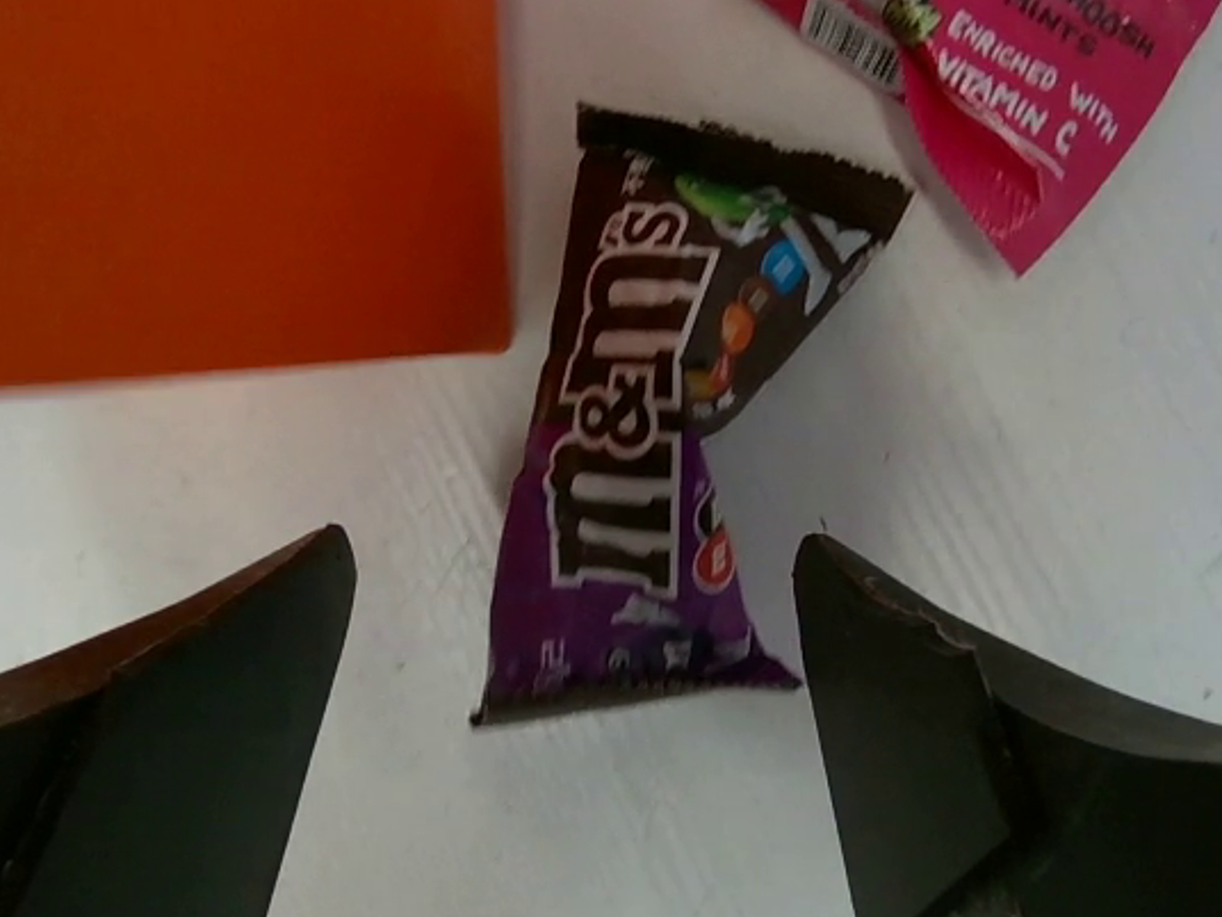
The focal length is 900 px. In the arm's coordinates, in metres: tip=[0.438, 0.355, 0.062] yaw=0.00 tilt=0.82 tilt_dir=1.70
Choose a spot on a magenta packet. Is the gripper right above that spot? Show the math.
Magenta packet: at (997, 30)
Where the gripper would land: (571, 553)
Gap right in the picture ≈ 0.069 m
Gap up in the picture ≈ 0.087 m
Picture right, in the arm's axes = (cos(yaw), sin(yaw)) = (cos(0.00), sin(0.00)) = (1.000, 0.000)
Picture up, in the arm's axes = (-sin(yaw), cos(yaw)) = (0.000, 1.000)
Move = gap right · picture right + gap up · picture up = 0.069 · (1.000, 0.000) + 0.087 · (0.000, 1.000) = (0.069, 0.087) m
Target = tip + move = (0.438, 0.355) + (0.069, 0.087) = (0.507, 0.442) m
Length of the move = √(0.069² + 0.087²) = 0.111 m
Lined up (within 0.02 m)? 0.111 ≥ 0.02, so no
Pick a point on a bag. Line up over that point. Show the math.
Bag: at (628, 429)
Where the gripper would land: (571, 553)
Gap right in the picture ≈ 0.010 m
Gap up in the picture ≈ 0.021 m
Picture right, in the arm's axes = (cos(yaw), sin(yaw)) = (cos(0.00), sin(0.00)) = (1.000, 0.000)
Picture up, in the arm's axes = (-sin(yaw), cos(yaw)) = (0.000, 1.000)
Move = gap right · picture right + gap up · picture up = 0.010 · (1.000, 0.000) + 0.021 · (0.000, 1.000) = (0.010, 0.021) m
Target = tip + move = (0.438, 0.355) + (0.010, 0.021) = (0.448, 0.376) m
Length of the move = √(0.010² + 0.021²) = 0.023 m
Already lined up (within 0.02 m)? 0.023 ≥ 0.02, so no
